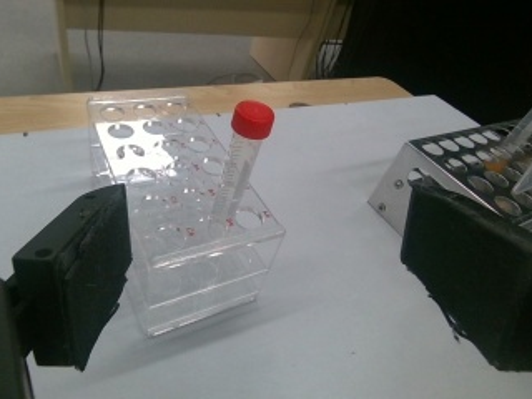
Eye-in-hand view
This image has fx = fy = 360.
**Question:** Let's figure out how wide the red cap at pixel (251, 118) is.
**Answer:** 0.019 m.

